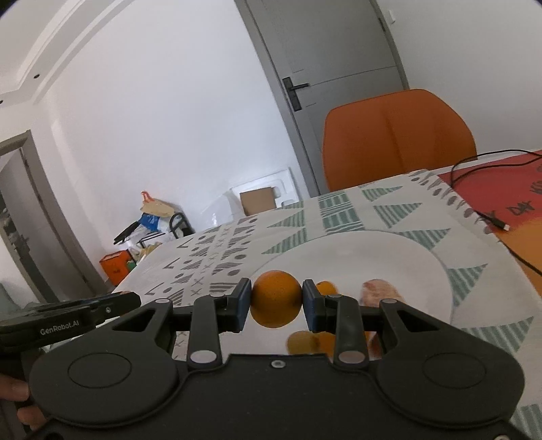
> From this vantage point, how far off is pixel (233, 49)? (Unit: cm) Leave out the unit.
136.7
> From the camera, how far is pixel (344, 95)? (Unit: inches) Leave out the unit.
56.7
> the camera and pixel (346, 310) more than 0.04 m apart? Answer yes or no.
yes
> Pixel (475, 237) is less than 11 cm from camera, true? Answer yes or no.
no
